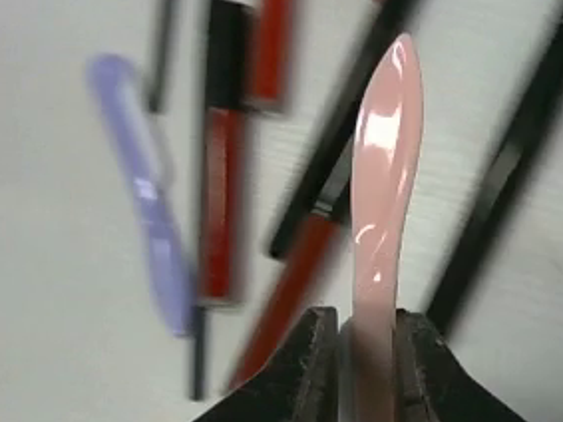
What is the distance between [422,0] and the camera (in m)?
0.253

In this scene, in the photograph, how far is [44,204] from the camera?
29.3 cm

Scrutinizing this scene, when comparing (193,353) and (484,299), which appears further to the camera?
(193,353)

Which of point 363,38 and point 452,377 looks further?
point 363,38

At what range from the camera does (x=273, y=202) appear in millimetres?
262

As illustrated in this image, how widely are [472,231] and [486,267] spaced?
0.040ft

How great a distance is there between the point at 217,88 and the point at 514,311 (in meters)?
0.120

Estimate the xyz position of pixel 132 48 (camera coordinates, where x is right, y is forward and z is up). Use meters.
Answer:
(-0.053, 0.290, 0.058)

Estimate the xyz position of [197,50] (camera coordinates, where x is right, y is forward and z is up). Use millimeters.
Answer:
(-29, 280, 56)

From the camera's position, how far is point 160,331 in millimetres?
269

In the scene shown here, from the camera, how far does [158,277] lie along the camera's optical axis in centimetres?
27.0

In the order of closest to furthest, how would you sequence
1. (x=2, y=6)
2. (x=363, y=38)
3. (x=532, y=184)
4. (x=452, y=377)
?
(x=452, y=377), (x=532, y=184), (x=363, y=38), (x=2, y=6)

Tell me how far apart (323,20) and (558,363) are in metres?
0.134

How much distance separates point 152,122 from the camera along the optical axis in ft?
0.923

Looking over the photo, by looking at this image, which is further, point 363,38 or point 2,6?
point 2,6

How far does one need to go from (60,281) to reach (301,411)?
8.15 inches

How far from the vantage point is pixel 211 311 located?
0.864ft

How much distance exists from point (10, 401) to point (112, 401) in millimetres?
40

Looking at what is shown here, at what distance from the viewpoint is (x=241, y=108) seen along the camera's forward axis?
265 mm

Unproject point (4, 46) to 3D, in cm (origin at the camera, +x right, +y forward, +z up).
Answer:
(-10.4, 31.0, 6.2)

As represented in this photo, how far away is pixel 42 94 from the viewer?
30.0 cm

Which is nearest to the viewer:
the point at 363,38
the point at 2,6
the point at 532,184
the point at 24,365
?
the point at 532,184

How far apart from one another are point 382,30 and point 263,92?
0.143 ft
